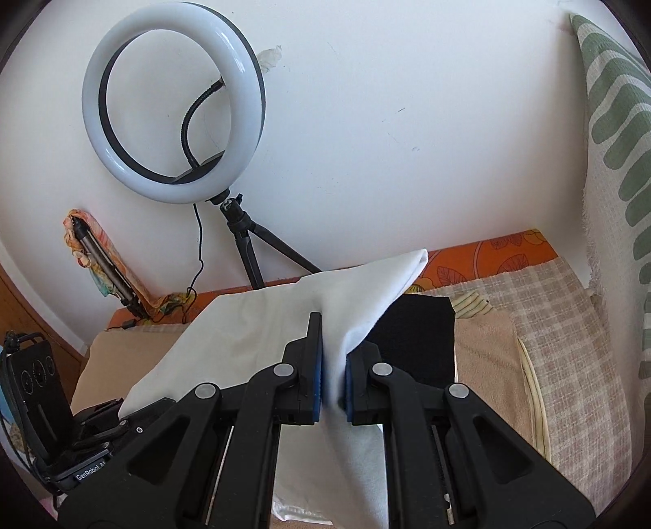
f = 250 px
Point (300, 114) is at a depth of 0.266m.
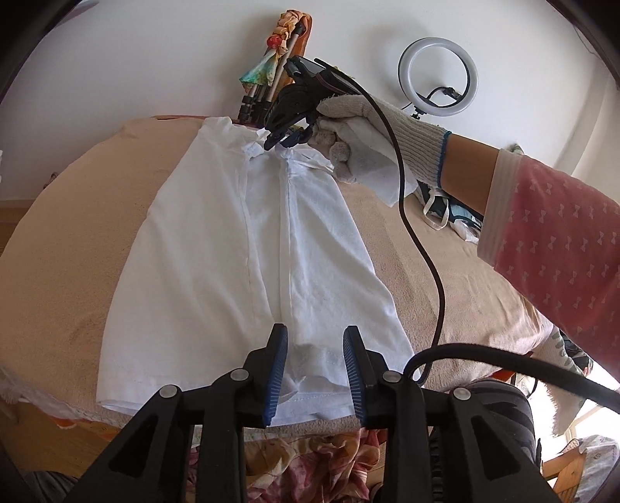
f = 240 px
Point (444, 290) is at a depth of 0.271m.
